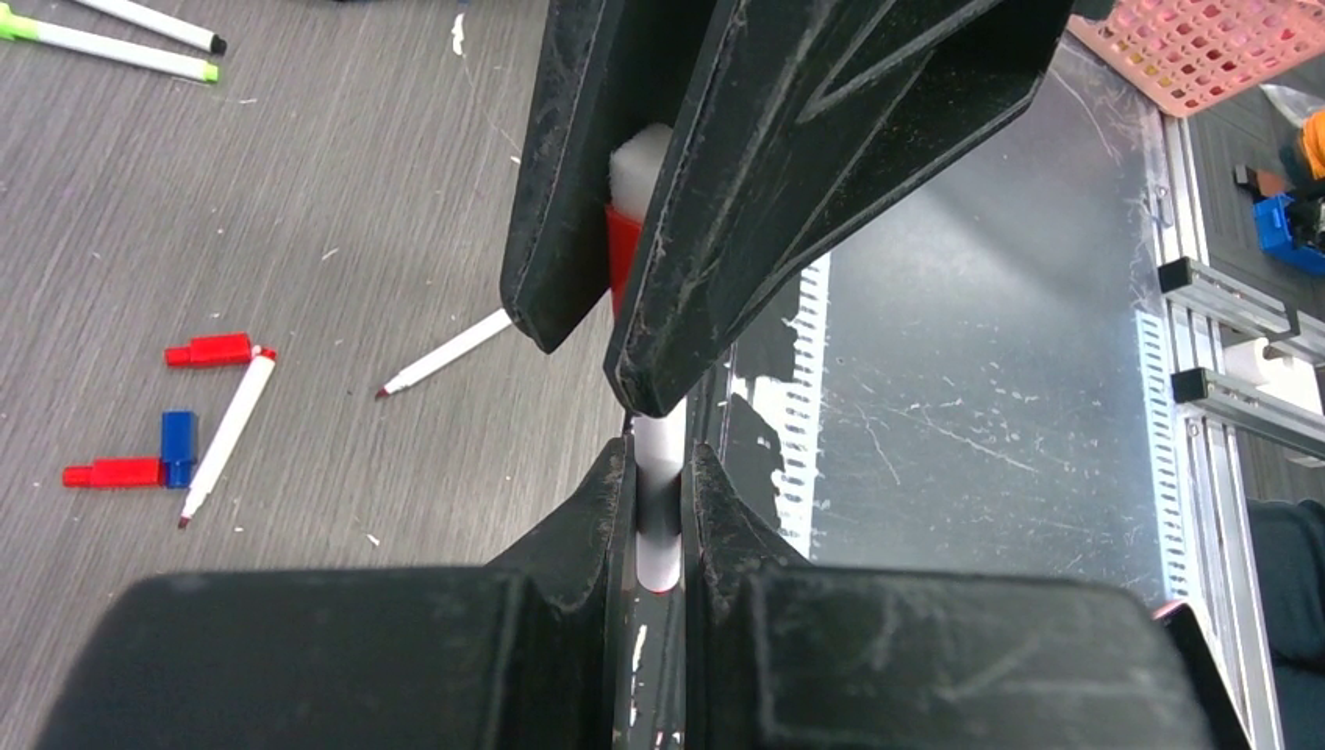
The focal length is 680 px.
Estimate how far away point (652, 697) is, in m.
0.114
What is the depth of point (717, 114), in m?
0.066
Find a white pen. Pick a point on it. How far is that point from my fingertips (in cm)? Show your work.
Where the fingertips would meet: at (651, 460), depth ~ 14.9 cm
White pen: at (264, 358), depth ~ 32.0 cm
Ahead = object depth - fingertip depth = 32.0 - 14.9 = 17.1 cm
Right of the fingertips ~ -18.7 cm
Down from the fingertips ~ -2.8 cm
Distance = sqrt(ahead**2 + right**2 + down**2) = sqrt(17.1**2 + (-18.7)**2 + (-2.8)**2) = 25.5 cm
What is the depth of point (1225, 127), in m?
2.614
